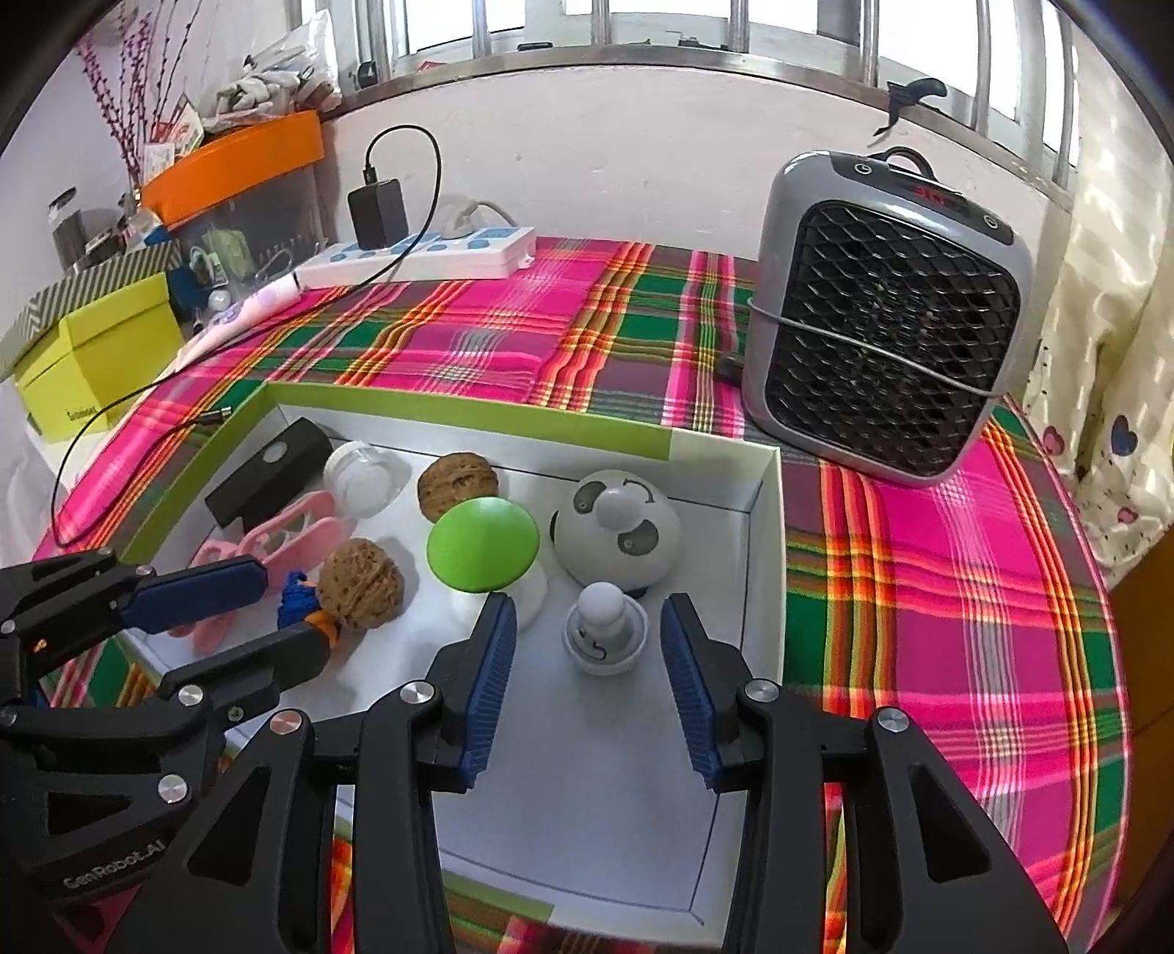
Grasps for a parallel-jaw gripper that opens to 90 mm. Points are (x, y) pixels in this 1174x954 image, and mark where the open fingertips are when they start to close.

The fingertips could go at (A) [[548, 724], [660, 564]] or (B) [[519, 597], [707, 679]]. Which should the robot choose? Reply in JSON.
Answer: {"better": "A", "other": "blocked"}

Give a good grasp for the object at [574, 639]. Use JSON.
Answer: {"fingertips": [[586, 575], [626, 720]]}

